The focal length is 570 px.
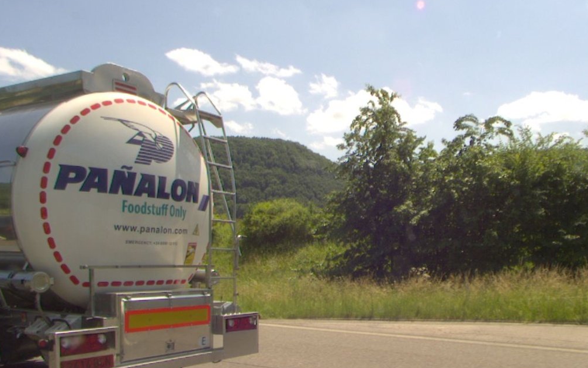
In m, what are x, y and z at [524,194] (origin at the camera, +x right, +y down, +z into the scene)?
(8.35, 0.31, 20.03)

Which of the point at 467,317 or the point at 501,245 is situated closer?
the point at 467,317

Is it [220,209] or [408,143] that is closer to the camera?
[220,209]

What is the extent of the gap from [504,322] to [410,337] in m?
4.45

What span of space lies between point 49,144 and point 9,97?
2.00 meters

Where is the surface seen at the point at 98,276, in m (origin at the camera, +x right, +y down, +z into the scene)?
(-1.77, 0.82, 5.44)

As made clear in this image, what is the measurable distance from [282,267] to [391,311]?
19.1 m

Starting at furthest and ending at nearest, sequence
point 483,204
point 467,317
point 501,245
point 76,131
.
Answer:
point 483,204 → point 501,245 → point 467,317 → point 76,131

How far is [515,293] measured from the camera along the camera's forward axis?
15579 mm

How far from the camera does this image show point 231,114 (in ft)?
22.0

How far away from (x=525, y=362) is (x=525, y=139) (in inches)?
551

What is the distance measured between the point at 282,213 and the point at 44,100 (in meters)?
31.6

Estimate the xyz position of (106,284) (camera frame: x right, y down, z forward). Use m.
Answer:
(-1.69, 0.89, 5.40)

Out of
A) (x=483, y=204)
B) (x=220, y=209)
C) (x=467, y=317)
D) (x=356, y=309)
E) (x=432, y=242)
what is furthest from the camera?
(x=432, y=242)

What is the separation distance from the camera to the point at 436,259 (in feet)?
73.0

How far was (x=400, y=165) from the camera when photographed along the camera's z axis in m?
21.4

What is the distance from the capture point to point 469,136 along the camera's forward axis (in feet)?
73.3

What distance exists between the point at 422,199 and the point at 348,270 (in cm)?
512

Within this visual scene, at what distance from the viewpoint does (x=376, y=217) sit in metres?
24.1

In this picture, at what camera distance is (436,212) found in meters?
21.1

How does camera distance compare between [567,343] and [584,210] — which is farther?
[584,210]

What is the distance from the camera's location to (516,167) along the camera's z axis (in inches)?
779

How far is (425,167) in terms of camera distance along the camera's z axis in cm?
2266
